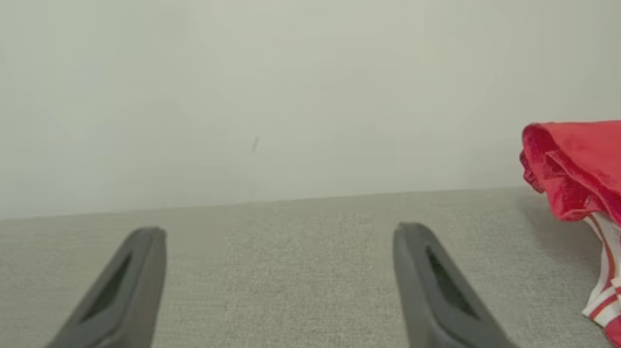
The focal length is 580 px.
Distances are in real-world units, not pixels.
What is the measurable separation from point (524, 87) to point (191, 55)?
346 mm

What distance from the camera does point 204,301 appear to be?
1.103 ft

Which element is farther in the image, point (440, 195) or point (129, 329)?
point (440, 195)

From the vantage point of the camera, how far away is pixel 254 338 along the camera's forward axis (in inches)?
11.80

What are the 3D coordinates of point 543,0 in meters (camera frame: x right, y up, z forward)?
(0.222, 0.166, 0.571)

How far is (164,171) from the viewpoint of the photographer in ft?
2.181

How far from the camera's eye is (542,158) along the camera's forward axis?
373 mm

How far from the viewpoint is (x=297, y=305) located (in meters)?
0.325

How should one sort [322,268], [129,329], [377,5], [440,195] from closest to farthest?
[129,329]
[322,268]
[440,195]
[377,5]

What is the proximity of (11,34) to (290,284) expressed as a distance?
474 millimetres

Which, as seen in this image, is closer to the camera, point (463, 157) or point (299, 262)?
point (299, 262)

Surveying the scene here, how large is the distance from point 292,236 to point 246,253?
1.53 inches

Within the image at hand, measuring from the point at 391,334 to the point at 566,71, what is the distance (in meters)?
0.409

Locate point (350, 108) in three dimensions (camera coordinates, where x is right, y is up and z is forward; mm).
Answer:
(41, 70, 622)

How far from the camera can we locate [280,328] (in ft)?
1.003

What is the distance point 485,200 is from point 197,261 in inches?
8.89

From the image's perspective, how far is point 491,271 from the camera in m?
0.341

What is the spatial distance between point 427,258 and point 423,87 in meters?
0.526

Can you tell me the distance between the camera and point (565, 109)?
23.63 inches

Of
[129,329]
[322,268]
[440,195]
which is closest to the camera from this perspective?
[129,329]

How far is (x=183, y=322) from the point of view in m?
0.317

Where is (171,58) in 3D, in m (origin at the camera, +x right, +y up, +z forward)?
(-0.149, 0.122, 0.621)
